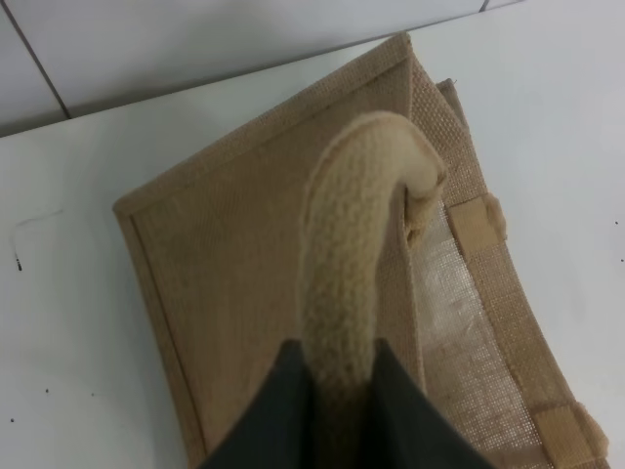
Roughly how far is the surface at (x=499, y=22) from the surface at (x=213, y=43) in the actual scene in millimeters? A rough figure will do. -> 214 mm
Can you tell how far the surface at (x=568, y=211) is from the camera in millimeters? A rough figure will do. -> 416 mm
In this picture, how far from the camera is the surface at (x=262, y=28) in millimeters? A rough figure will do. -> 418 mm
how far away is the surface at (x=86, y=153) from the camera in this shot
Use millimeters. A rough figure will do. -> 409 mm
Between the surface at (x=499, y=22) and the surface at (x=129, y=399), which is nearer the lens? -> the surface at (x=129, y=399)
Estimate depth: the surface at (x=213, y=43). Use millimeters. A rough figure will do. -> 417 mm
